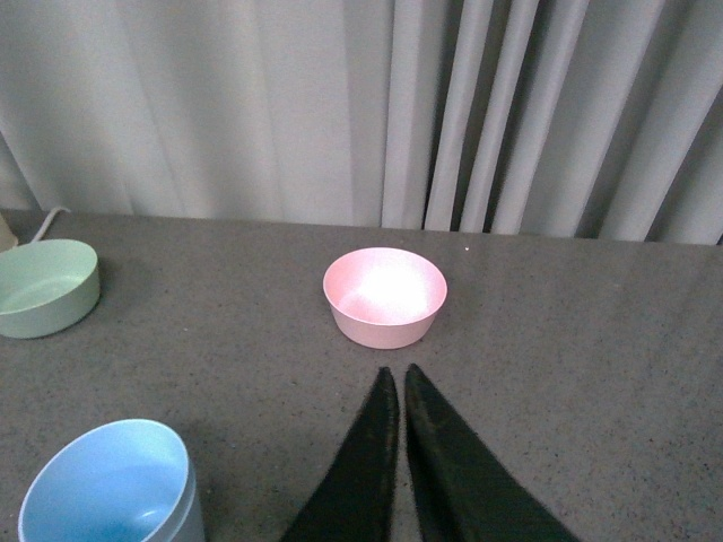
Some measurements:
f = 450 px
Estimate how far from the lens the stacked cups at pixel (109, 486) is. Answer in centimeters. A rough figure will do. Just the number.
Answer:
27
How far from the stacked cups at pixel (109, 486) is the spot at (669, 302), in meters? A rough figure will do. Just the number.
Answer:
0.56
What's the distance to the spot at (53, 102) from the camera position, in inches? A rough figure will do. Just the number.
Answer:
21
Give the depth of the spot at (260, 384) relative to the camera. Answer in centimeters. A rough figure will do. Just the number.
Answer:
39
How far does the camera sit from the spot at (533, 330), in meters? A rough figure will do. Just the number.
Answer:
0.46
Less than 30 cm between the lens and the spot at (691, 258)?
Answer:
no
